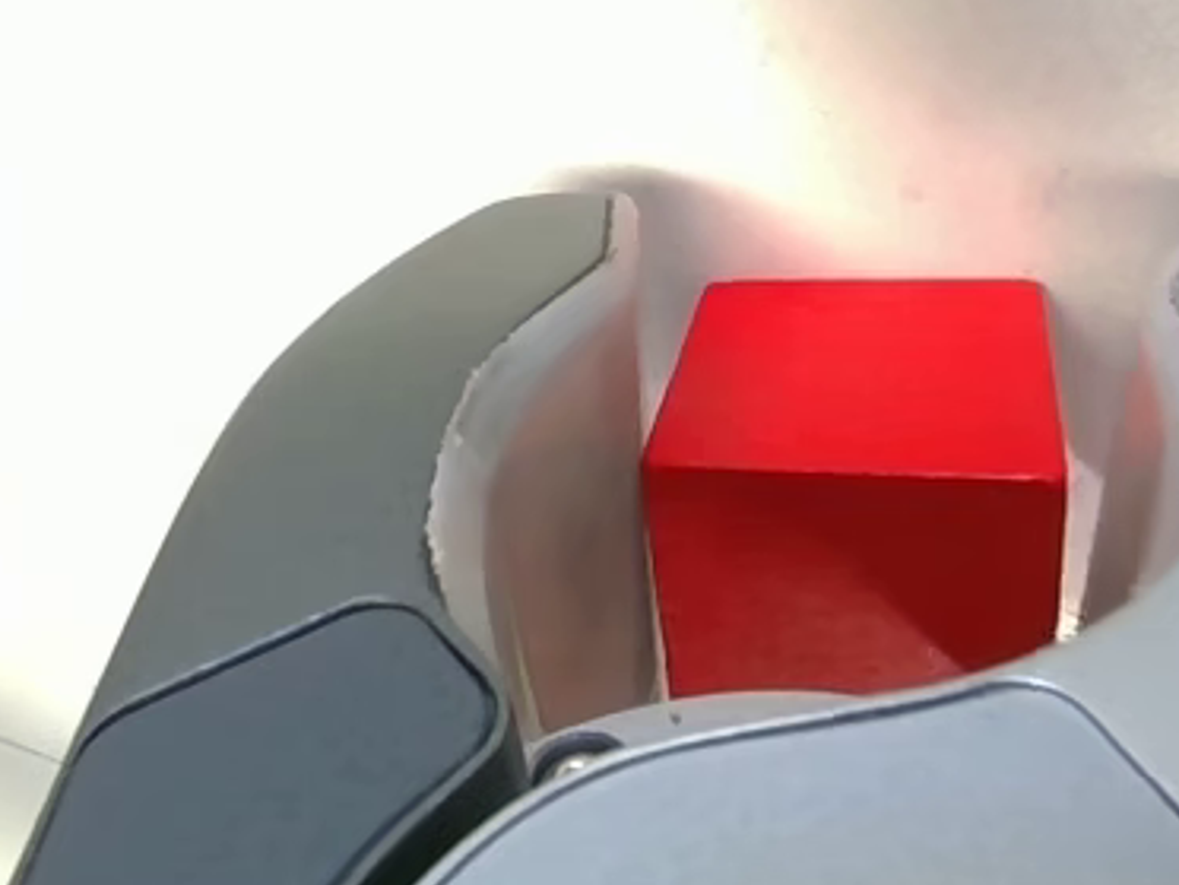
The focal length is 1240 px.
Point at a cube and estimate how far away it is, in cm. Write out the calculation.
Position in the image: (857, 471)
Edge pixels: (644, 488), (1066, 488)
Span in pixels = 1066 - 644 = 422 px
Physical span: about 3.9 cm
Depth = focal length * physical span / span in pixels = 1240 * 3.9 / 422 = 11.5 cm
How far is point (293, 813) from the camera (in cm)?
6.4
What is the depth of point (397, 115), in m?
0.15
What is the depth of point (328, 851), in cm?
6.2
